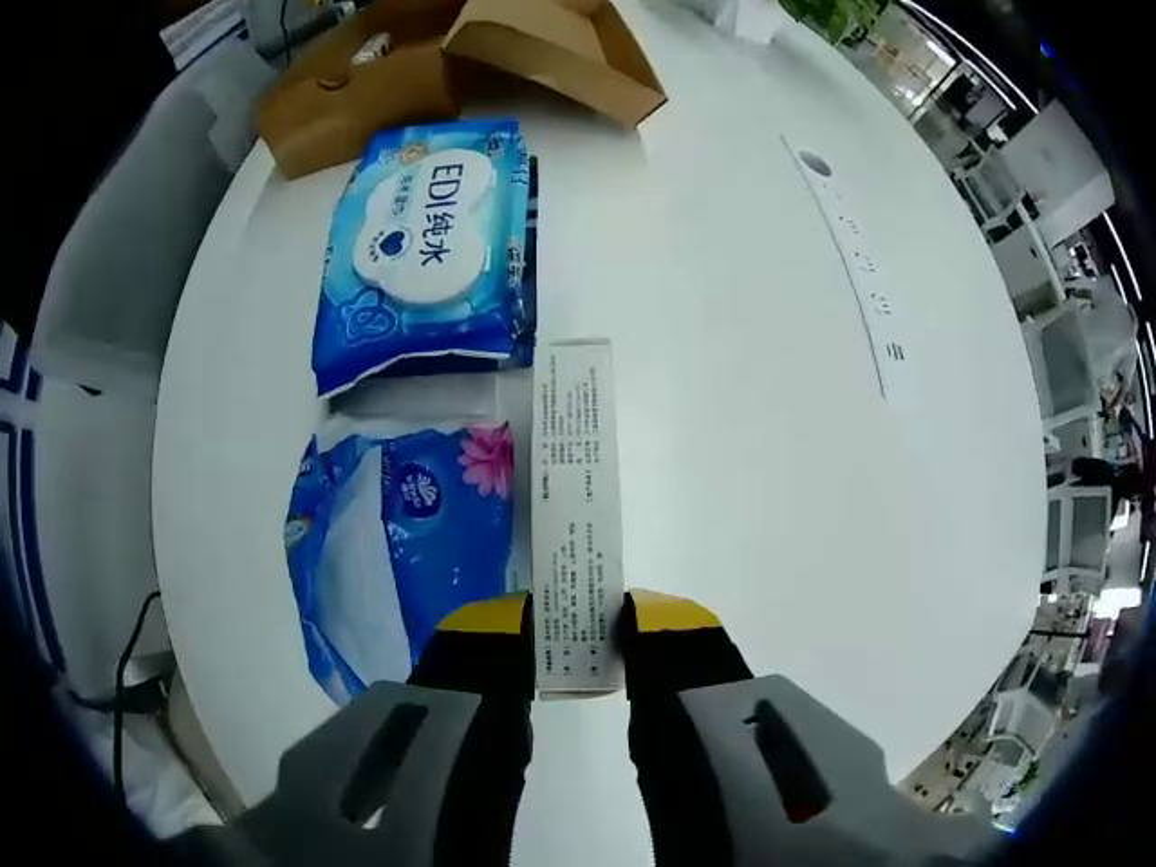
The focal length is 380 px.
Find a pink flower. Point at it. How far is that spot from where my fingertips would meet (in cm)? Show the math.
Where the fingertips would meet: at (611, 583), depth: about 12.8 cm
Pink flower: at (488, 450), depth: about 14.8 cm
Forward = object depth - fingertip depth = 14.8 - 12.8 = 2.0 cm
Right of the fingertips: about -4.7 cm
Down from the fingertips: about -4.6 cm
Straight-line distance = sqrt(forward^2 + right^2 + down^2) = sqrt(2.0^2 + (-4.7)^2 + (-4.6)^2) = 6.9 cm
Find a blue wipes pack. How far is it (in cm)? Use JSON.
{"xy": [423, 284], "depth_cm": 15.9}
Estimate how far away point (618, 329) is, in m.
0.20
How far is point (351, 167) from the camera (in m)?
0.21
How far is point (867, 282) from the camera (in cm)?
23.9
